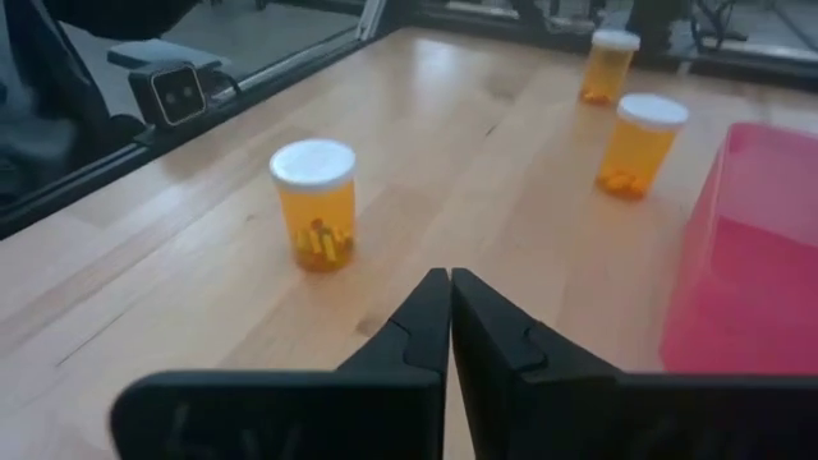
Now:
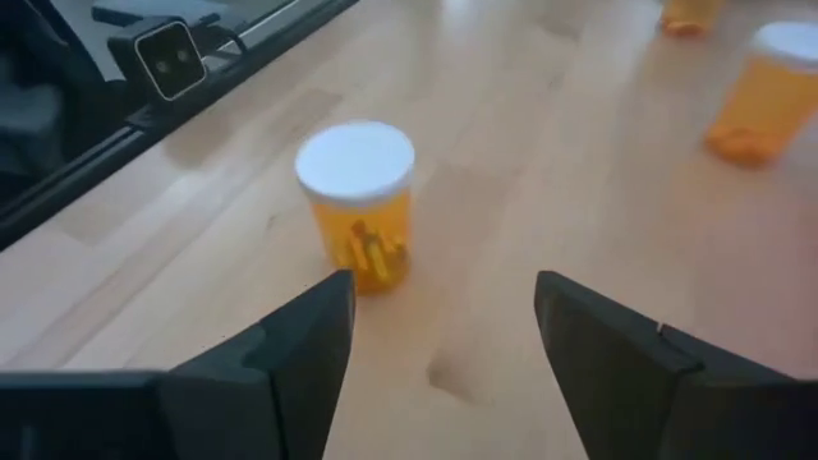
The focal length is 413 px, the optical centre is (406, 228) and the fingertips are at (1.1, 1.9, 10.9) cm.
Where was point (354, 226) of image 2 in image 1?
[313, 222]
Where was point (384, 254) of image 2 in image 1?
[334, 243]
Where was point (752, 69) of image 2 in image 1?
[618, 126]
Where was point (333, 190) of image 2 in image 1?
[295, 180]
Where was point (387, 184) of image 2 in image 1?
[336, 176]
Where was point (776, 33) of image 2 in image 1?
[630, 101]
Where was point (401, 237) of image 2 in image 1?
[349, 232]
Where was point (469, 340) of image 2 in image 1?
[392, 306]
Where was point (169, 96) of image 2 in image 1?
[172, 121]
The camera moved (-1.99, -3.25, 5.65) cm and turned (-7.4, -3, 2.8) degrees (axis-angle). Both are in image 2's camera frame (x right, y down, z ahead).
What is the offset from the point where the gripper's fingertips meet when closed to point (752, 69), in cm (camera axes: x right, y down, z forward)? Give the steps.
In image 1: (618, 126)
Lens distortion: small
With the camera's turn undone = (618, 126) rotated by (7.4, 3, -2.8) degrees = (649, 51)
Disparity in x = 649 − 752 = -103 px
Pixels from centre = 649 − 406 = 243 px
Depth = (focal length × move right − pixels from centre × move ahead) / disparity = (413 × (-1.99) − 243 × 5.65) / (-103) = (-821.87 − 1372.95) / (-103) = -2194.82 / (-103) = 21.3 cm
Right of the camera ≈ 18.1 cm
Down from the camera ≈ -8.3 cm
From the fingertips = (right, down, depth) − fingertips = (18.1, -8.3, 21.3) − (1.1, 1.9, 10.9) = (17.0, -10.2, 10.4) cm
Would closing now pinch that exact spot? no
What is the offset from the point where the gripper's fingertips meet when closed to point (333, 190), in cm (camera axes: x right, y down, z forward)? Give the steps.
In image 1: (295, 180)
Lens distortion: small
With the camera's turn undone = (295, 180) rotated by (7.4, 3, -2.8) degrees = (312, 131)
Disparity in y = 131 − 190 = -59 px
Pixels from centre = 131 − 228 = -97 px
Depth = (focal length × move down − pixels from centre × move ahead) / disparity = (413 × (-3.25) − (-97) × 5.65) / (-59) = (-1342.25 − (-548.05)) / (-59) = -794.2 / (-59) = 13.5 cm
Right of the camera = (x − centre x) × depth / focal length = (333 − 406) × 13.5 / 413 = -2.4 cm
Down from the camera = (y − centre y) × depth / focal length = (190 − 228) × 13.5 / 413 = -1.2 cm
From the fingertips = (right, down, depth) − fingertips = (-2.4, -1.2, 13.5) − (1.1, 1.9, 10.9) = (-3.5, -3.1, 2.6) cm
Would closing now pinch that exact spot? no
